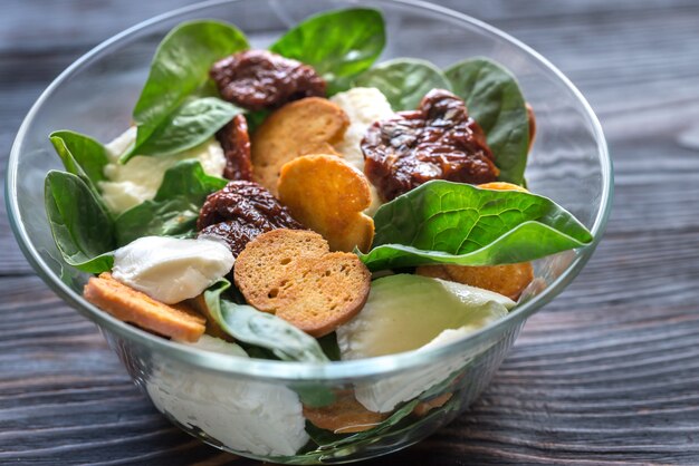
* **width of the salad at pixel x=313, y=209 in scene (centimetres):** 18
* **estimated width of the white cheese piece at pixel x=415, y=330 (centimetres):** 5
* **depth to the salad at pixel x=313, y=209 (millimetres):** 442
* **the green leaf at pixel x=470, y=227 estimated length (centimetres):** 7
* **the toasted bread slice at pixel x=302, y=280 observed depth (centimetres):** 42
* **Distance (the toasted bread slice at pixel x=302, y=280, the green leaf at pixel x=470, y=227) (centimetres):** 6
